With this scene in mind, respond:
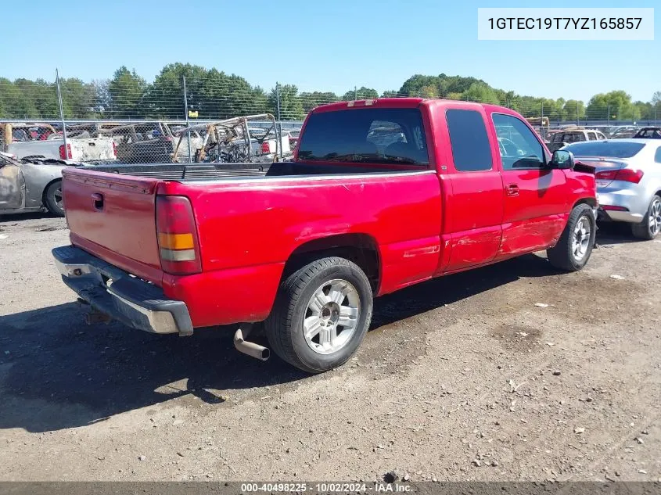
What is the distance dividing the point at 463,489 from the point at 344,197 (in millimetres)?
1951

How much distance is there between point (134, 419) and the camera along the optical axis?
11.0 feet

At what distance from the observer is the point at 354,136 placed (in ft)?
16.4

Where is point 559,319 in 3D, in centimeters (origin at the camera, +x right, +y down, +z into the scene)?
(211, 66, 498)

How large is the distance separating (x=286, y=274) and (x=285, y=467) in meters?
1.28

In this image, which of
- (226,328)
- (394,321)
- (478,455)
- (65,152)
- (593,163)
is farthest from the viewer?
(65,152)

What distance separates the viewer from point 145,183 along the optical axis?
3.14 metres

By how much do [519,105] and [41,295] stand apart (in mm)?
30092

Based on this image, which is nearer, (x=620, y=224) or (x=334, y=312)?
(x=334, y=312)

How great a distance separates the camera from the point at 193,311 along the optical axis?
3164 millimetres

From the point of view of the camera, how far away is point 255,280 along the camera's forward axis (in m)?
3.37

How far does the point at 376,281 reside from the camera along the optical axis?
14.1 feet

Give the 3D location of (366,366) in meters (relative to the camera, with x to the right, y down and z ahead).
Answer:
(0.27, 0.89, 4.04)

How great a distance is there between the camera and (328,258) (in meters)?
3.78

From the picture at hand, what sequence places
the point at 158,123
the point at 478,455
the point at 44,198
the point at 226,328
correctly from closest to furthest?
the point at 478,455, the point at 226,328, the point at 44,198, the point at 158,123

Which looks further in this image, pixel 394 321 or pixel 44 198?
pixel 44 198

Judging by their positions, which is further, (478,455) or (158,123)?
(158,123)

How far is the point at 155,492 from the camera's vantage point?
8.80 feet

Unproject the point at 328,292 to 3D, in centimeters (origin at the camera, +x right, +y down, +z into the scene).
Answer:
(-2, 33, 388)

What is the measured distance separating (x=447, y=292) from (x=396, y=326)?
117 centimetres

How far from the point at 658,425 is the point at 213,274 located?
280 cm

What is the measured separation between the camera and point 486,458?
294 centimetres

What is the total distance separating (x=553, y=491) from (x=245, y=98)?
1887 cm
